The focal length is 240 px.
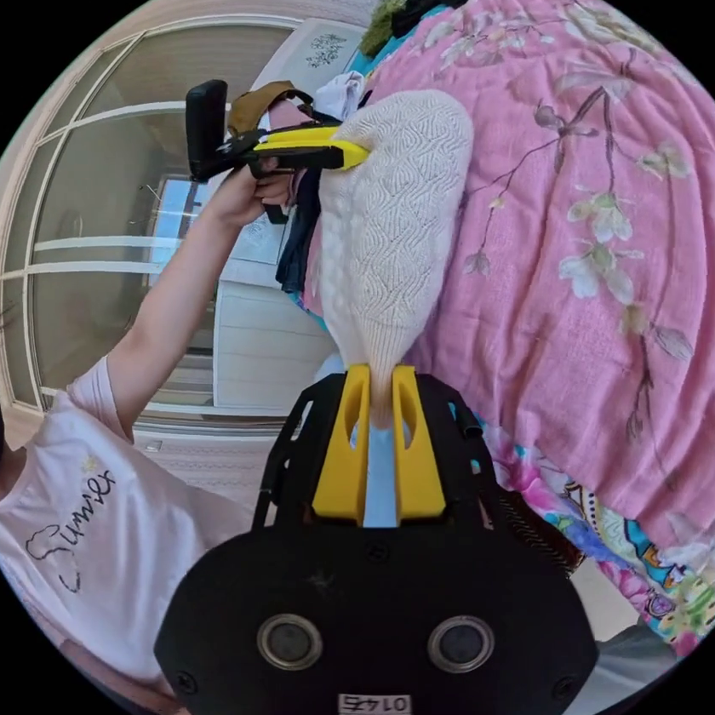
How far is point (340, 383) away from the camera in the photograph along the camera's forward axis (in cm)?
10.5

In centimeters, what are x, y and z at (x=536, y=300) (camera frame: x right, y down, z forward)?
(8.9, -3.0, 9.6)

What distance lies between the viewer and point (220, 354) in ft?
3.687

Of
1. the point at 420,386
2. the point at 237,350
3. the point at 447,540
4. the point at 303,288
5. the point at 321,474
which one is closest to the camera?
the point at 447,540

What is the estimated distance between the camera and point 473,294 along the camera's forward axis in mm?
137

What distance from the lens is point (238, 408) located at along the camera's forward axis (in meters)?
1.254

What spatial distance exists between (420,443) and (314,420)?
0.039m

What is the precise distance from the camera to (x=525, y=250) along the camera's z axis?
10.6cm

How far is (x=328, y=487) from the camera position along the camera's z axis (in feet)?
0.208

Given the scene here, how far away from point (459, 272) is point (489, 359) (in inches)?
2.48

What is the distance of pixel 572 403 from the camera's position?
79mm

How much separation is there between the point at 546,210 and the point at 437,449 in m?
0.139

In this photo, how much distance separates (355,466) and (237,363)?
1270mm

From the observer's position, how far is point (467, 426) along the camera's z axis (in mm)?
76

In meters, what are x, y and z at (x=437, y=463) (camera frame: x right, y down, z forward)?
(0.025, 0.033, 0.068)

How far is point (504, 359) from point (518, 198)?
10.1cm

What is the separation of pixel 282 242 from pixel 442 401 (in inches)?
41.45

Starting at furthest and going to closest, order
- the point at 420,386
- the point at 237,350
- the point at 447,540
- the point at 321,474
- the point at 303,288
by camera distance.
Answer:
the point at 237,350, the point at 303,288, the point at 420,386, the point at 321,474, the point at 447,540

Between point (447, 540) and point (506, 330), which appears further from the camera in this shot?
point (506, 330)

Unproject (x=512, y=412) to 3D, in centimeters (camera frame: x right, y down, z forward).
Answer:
(8.5, 3.0, 11.2)

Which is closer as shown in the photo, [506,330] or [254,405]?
[506,330]

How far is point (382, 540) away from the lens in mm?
45

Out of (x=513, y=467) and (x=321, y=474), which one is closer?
(x=321, y=474)
